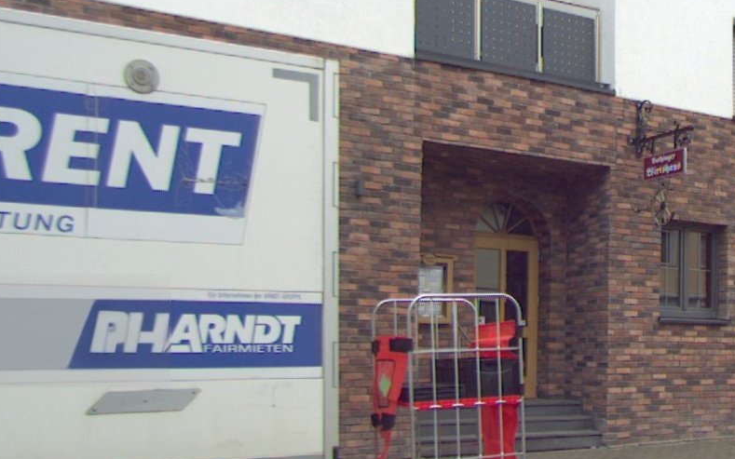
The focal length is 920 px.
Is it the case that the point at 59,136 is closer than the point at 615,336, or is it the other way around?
the point at 59,136

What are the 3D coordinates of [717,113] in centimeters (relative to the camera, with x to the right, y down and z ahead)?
(476, -156, 1207)

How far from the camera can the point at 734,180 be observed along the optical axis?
476 inches

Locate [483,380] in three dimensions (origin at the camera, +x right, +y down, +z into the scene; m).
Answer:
(0.75, 0.93, 5.83)

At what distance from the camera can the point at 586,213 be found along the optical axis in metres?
11.5

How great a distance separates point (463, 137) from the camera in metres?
10.8

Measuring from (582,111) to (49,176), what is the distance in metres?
7.78

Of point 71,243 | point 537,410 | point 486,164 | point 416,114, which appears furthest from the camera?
point 486,164

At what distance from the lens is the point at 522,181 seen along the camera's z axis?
12008 mm

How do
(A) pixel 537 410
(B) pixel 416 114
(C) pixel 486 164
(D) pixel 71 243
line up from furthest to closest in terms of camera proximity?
(C) pixel 486 164 > (A) pixel 537 410 > (B) pixel 416 114 > (D) pixel 71 243

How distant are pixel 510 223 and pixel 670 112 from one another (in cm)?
255

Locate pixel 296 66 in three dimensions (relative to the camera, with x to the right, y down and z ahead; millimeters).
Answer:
(-352, -837, 5241)

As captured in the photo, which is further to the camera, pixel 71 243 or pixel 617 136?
pixel 617 136

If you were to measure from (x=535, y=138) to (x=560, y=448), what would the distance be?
3547mm

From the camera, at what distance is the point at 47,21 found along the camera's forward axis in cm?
484

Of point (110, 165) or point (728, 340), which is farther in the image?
point (728, 340)

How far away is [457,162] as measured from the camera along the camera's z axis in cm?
1170

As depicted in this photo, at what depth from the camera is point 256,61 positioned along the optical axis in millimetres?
5149

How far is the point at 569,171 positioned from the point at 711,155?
77.4 inches

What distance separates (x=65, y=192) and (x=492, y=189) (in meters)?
8.08

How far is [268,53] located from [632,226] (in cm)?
731

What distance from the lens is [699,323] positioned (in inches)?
460

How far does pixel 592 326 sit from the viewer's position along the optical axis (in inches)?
442
